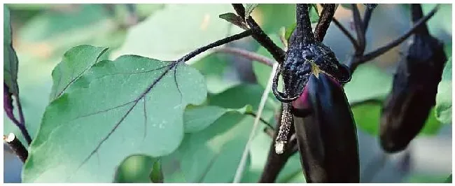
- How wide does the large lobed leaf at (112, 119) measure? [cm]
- about 9.8 cm
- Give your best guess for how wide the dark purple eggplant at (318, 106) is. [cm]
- about 5.3 cm
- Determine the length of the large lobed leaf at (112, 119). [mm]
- about 165 mm
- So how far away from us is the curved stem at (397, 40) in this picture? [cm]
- about 105.4 cm
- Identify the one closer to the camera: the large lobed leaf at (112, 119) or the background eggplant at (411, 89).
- the large lobed leaf
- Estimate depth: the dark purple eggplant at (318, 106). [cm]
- about 84.6 cm
